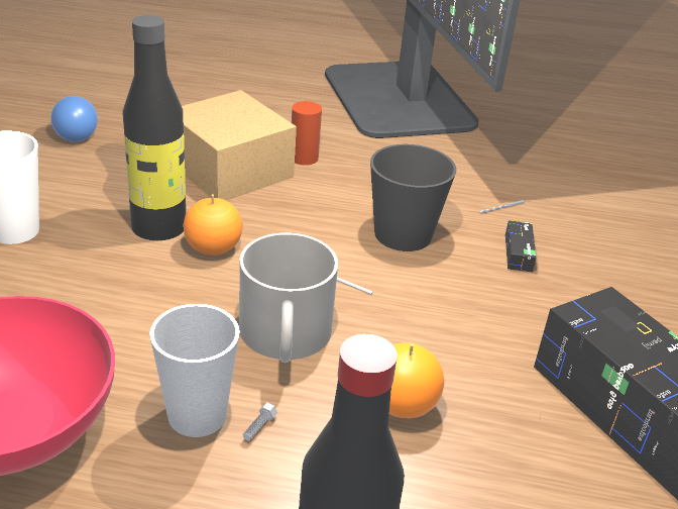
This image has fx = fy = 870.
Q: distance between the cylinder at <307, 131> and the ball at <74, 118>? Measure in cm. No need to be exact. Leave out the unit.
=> 28
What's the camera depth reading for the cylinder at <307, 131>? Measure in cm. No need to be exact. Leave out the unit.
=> 104
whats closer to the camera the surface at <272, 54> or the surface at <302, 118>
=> surface at <302, 118>
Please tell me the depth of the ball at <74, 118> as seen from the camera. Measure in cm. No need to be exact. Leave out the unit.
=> 104
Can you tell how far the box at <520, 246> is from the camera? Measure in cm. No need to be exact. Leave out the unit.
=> 92
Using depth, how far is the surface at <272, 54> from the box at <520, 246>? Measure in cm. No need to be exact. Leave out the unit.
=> 60
